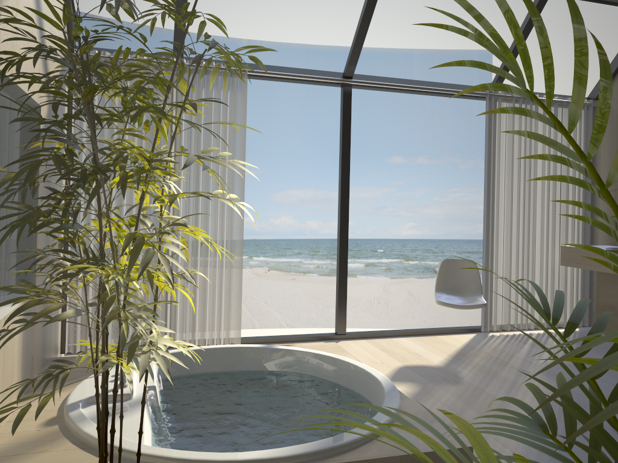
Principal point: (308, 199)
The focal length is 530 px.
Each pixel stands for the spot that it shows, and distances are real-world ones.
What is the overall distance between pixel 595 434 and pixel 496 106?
436cm

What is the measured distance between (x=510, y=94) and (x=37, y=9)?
3.70m

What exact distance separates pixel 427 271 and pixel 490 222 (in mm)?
10648

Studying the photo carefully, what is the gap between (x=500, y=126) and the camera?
459 centimetres

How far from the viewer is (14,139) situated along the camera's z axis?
2464mm

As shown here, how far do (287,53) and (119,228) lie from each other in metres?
14.1

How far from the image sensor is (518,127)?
466cm

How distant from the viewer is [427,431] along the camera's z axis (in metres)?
2.27

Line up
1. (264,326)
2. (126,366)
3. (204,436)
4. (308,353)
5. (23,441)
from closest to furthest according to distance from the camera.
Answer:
(126,366) → (23,441) → (204,436) → (308,353) → (264,326)

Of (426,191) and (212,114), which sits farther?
(426,191)

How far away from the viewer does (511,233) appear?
4.61 meters

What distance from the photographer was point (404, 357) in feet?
12.5

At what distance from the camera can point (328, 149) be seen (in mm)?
14830

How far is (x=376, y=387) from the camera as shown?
2831 millimetres

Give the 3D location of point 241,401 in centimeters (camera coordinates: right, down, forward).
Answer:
(-36, 108, 284)

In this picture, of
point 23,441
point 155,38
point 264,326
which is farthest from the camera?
point 264,326

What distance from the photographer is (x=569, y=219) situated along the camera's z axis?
15.9 feet

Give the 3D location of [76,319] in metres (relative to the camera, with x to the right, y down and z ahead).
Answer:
(-1.57, 0.82, 3.62)

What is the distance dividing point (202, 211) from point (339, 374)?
5.04 feet

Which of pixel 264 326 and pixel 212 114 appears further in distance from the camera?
pixel 264 326

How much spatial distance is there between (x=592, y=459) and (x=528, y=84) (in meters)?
0.52

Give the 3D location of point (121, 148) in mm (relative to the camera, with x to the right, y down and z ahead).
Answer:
(-510, -139, 1455)

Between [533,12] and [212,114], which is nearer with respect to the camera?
[533,12]
